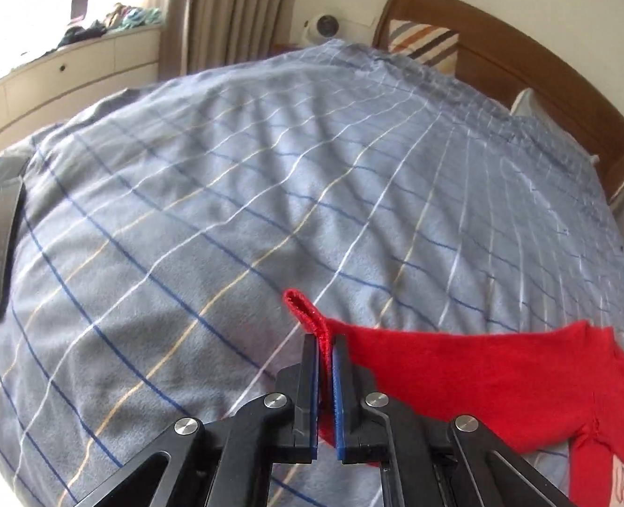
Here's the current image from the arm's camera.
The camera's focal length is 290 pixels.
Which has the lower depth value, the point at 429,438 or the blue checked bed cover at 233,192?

point at 429,438

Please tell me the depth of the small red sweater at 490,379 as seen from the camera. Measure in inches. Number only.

7

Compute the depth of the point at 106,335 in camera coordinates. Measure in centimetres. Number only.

14

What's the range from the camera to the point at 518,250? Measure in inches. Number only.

12

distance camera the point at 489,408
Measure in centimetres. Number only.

16

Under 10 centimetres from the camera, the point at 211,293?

No

